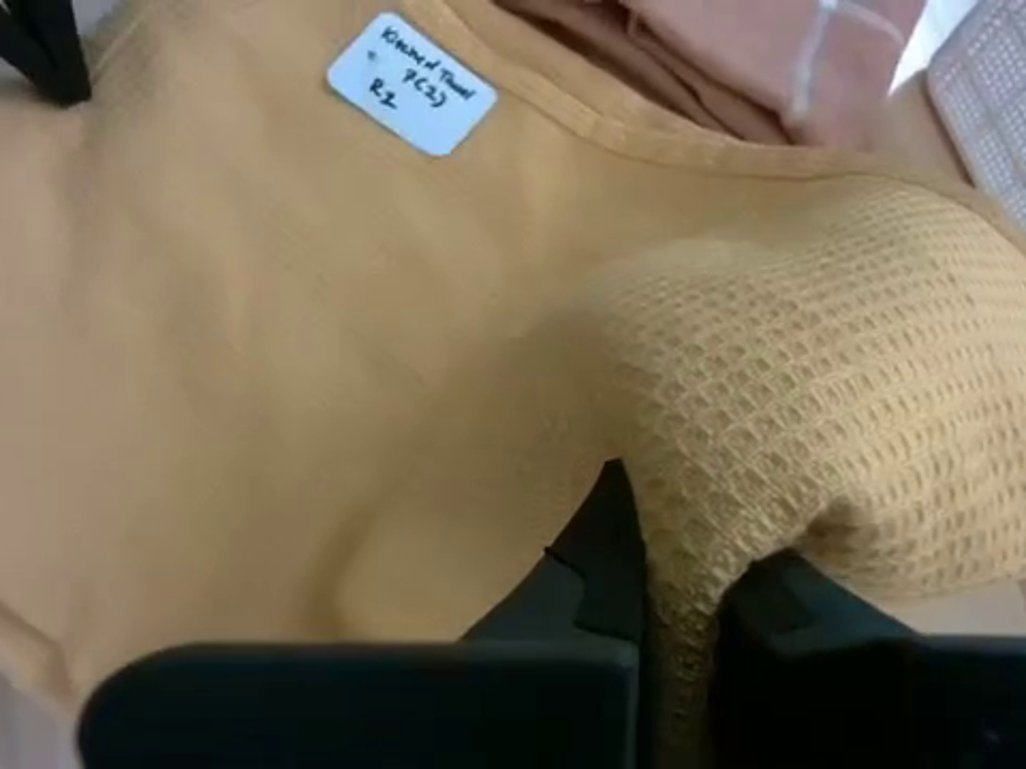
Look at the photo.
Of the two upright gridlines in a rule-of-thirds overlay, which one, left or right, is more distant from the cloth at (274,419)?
Right
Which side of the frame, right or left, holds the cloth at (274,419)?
Left
